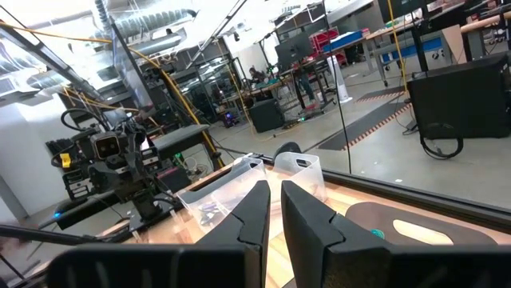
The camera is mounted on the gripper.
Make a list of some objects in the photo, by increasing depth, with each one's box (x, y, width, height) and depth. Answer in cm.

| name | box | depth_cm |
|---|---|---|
| clear plastic bin | [268, 152, 59, 87] | 45.9 |
| clear plastic bin | [177, 157, 90, 75] | 58.0 |
| black computer monitor | [112, 23, 44, 96] | 120.7 |
| black floor mat | [318, 102, 93, 48] | 310.0 |
| black floor mat | [355, 86, 49, 16] | 394.8 |
| black computer monitor | [275, 33, 39, 37] | 411.2 |

